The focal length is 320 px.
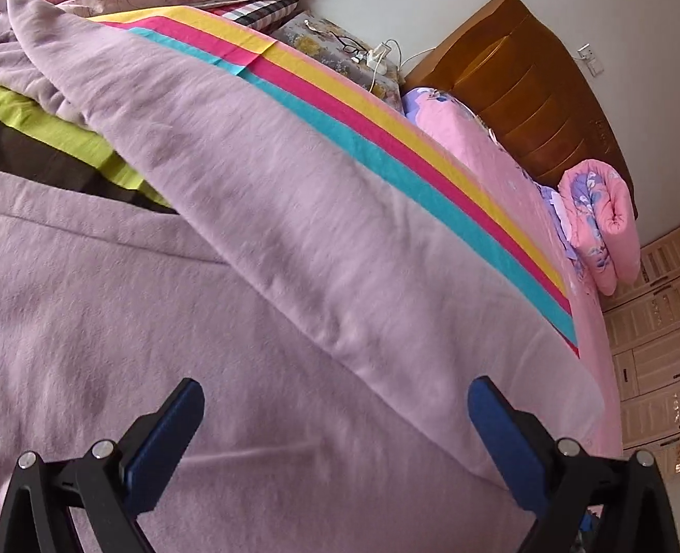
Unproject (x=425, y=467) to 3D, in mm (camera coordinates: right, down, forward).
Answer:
(57, 124, 177)

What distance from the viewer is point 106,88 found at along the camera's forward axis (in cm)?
12.5

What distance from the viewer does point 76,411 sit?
3.45 inches

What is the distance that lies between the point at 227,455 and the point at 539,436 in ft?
0.402

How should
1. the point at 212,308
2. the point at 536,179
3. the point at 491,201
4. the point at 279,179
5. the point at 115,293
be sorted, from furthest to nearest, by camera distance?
1. the point at 536,179
2. the point at 491,201
3. the point at 279,179
4. the point at 212,308
5. the point at 115,293

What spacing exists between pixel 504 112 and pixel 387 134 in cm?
123.8

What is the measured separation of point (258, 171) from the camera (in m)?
0.167

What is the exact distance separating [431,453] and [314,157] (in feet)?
0.663

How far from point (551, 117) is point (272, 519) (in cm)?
164.9

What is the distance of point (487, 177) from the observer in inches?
31.97

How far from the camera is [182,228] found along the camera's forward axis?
0.481 feet

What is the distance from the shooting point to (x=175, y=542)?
0.086 meters

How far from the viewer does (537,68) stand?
0.950 m

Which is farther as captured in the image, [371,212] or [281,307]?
[371,212]

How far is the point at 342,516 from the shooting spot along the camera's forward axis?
0.443 ft

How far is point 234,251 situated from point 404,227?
10.5 centimetres

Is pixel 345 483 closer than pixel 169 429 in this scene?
No

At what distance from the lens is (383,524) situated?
0.145 metres

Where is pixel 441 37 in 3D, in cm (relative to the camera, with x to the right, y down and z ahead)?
(43.3, -102.6, 104.0)

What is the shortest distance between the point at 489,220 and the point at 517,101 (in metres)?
1.182

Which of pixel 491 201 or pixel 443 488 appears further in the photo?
pixel 491 201

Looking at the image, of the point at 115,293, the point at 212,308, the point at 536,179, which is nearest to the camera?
the point at 115,293

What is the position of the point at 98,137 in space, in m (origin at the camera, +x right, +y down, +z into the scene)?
(-0.136, -0.081, 0.131)
